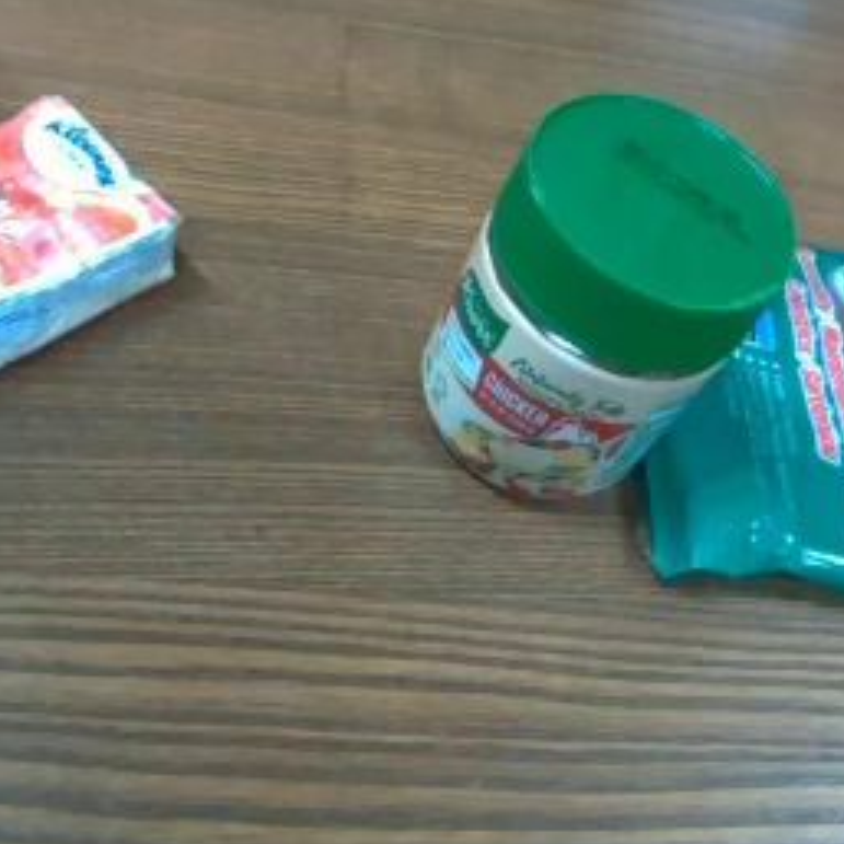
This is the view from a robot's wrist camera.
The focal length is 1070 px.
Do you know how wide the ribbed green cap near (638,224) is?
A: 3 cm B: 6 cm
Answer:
B
